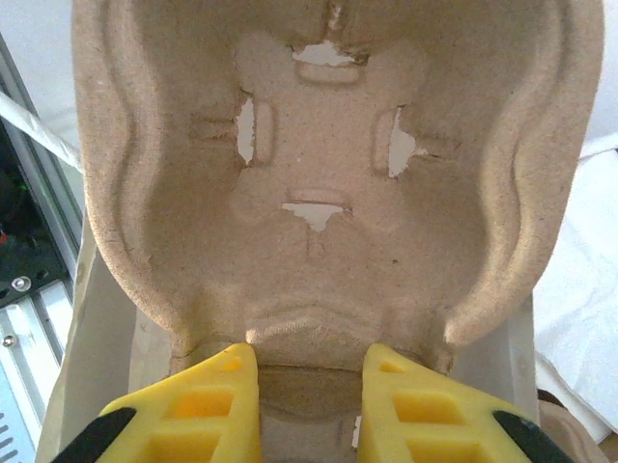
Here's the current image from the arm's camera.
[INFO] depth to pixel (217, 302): 10 centimeters
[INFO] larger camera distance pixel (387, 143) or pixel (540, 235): pixel (387, 143)
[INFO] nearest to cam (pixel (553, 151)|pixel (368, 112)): pixel (553, 151)
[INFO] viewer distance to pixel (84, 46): 7 centimeters
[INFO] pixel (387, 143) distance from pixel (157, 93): 7 centimeters
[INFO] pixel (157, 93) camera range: 8 centimeters
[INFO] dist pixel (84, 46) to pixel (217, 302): 6 centimeters
